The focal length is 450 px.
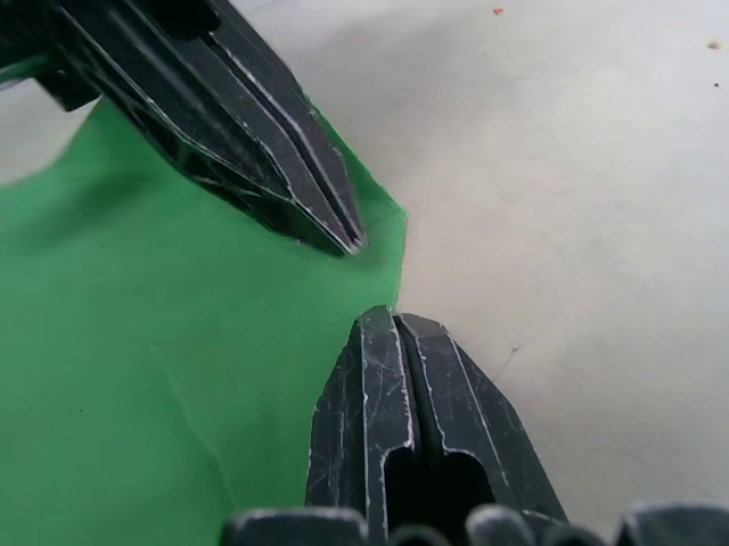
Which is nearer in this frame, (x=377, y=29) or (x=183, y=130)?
(x=183, y=130)

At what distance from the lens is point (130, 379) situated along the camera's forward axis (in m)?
0.10

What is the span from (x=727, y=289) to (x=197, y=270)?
0.13 m

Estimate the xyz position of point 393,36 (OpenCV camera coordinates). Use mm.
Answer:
(10, -83, 156)

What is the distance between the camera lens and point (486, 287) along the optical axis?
10.8cm

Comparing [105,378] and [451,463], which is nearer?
[451,463]

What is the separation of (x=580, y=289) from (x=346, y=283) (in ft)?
0.19

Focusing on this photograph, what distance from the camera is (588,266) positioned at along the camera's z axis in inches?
4.36

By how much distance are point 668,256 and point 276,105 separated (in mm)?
102

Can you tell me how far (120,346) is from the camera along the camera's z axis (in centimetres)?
10.1

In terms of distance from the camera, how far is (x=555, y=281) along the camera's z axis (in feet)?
0.36

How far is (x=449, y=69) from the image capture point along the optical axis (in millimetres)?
145

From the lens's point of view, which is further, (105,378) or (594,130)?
(594,130)

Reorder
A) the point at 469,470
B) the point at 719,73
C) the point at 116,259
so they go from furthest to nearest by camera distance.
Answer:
1. the point at 719,73
2. the point at 116,259
3. the point at 469,470

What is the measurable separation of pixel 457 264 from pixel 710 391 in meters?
0.06

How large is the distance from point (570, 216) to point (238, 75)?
89 millimetres

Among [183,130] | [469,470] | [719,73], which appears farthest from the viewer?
[719,73]

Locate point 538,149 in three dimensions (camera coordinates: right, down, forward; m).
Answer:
(0.050, -0.035, 0.128)

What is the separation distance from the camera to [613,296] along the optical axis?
10.7 centimetres

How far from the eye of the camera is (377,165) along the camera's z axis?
0.12 m

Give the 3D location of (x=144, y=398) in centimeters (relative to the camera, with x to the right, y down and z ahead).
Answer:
(-4.8, 2.8, 9.5)

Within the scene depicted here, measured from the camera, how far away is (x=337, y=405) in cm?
6.6
